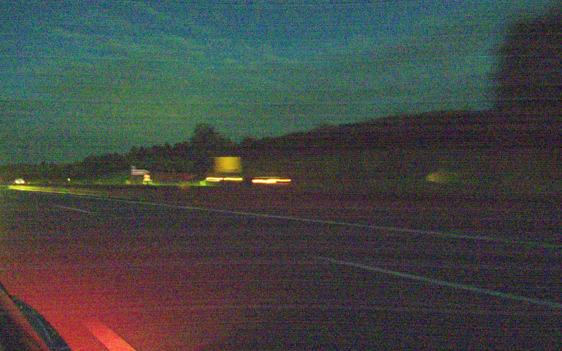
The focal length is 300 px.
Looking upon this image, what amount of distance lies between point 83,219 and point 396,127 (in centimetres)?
3692

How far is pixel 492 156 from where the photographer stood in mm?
29059

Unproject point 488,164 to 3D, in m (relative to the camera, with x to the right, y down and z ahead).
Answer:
(19.72, -1.07, 28.65)

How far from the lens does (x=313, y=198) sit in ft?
37.3

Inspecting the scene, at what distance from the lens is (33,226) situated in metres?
9.61

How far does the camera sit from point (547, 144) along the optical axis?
2754cm

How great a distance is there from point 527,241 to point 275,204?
27.1ft

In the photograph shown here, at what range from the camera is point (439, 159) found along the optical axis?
32.2m

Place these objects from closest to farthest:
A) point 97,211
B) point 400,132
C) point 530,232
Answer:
point 530,232 → point 97,211 → point 400,132

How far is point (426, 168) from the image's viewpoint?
105ft

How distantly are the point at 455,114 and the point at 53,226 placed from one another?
42.7 m

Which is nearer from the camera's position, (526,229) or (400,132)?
(526,229)

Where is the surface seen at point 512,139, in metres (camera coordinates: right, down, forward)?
(21.49, -3.25, 28.03)

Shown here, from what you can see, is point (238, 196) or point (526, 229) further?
point (238, 196)

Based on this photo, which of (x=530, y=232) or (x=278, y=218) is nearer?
(x=530, y=232)

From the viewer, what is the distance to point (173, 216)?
11.7 meters

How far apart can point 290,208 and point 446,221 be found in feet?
18.2

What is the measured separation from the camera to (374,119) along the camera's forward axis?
148 ft

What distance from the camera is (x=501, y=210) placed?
767cm

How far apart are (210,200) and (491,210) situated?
11950 millimetres

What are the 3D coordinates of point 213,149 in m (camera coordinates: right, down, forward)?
(-14.41, -5.39, 63.53)

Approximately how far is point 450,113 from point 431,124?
4.25m

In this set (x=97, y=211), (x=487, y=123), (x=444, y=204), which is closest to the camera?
(x=444, y=204)
